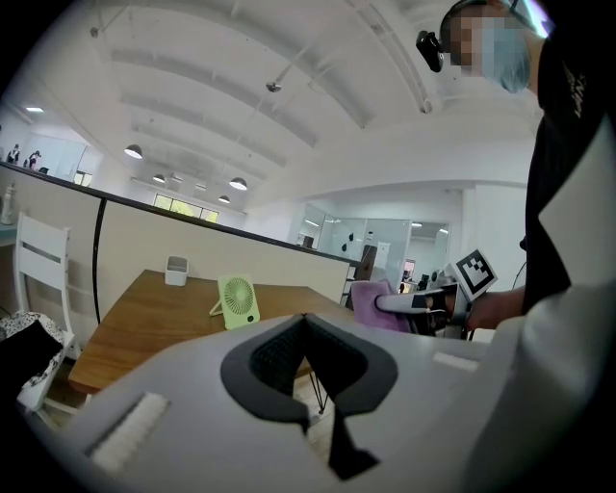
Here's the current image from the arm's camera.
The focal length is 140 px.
Q1. How much distance separates the camera from point (319,180) in feet?
A1. 10.6ft

Q2. How much distance separates the camera from point (320,132) in feet?
A2. 10.0ft

Q3. How much distance separates the camera from point (206,217) in feet?
A3. 17.1ft

Q4. How much distance separates the camera from point (302,265) in feet?
A4. 3.4ft

